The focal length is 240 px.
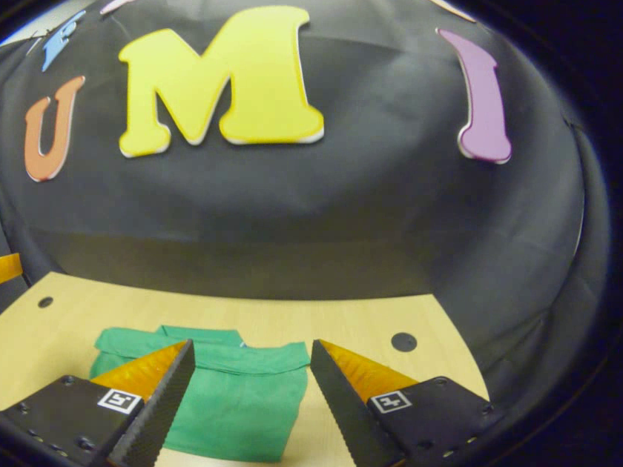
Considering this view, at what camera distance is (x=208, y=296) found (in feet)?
1.55

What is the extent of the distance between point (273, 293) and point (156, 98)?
481 mm

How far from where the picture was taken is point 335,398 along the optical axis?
9.4 centimetres

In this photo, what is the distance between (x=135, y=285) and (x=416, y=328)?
655mm

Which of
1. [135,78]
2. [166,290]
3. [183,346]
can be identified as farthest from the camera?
[166,290]

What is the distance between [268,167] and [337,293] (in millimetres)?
320

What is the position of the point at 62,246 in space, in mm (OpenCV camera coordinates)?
(-640, 31, 358)

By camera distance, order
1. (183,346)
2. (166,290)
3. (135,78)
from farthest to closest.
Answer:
(166,290) → (135,78) → (183,346)

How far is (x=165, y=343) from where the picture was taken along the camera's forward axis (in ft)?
1.05

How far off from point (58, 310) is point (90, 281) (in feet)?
0.51

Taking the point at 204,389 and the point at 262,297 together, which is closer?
the point at 204,389

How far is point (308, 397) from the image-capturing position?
0.901ft

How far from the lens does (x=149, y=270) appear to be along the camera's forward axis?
1.352 feet

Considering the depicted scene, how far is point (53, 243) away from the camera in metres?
0.35

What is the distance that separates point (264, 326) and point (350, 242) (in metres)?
0.24

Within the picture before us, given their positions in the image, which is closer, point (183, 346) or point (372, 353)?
point (183, 346)

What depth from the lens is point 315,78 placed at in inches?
10.88

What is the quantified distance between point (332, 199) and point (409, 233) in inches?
6.40

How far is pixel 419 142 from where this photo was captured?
314 mm

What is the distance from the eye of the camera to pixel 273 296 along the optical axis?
48.1 centimetres

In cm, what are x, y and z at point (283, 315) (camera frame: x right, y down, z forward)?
(-5.0, 18.8, 45.2)

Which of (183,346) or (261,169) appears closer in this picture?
(183,346)

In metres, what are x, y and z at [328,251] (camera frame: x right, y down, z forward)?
(0.031, 0.035, 0.413)
